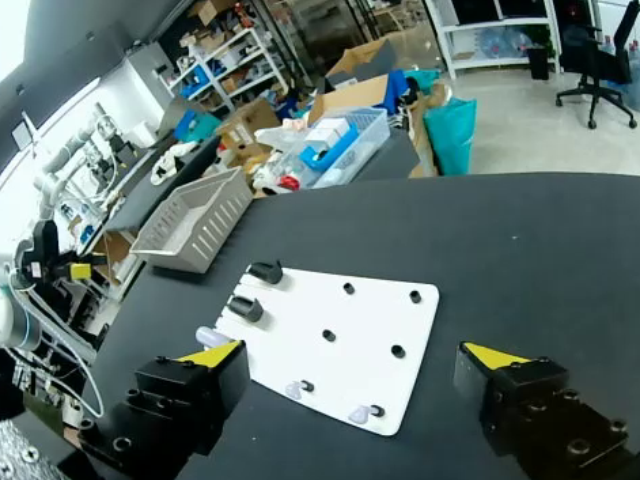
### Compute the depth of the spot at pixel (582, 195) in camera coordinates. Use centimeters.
24.5 cm

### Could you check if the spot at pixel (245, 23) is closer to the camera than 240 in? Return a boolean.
True

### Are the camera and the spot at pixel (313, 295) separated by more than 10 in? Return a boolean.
True

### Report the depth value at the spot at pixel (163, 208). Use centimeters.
75.5 cm

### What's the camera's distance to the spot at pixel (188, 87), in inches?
154.7 in

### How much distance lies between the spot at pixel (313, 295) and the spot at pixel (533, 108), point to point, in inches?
88.2 in

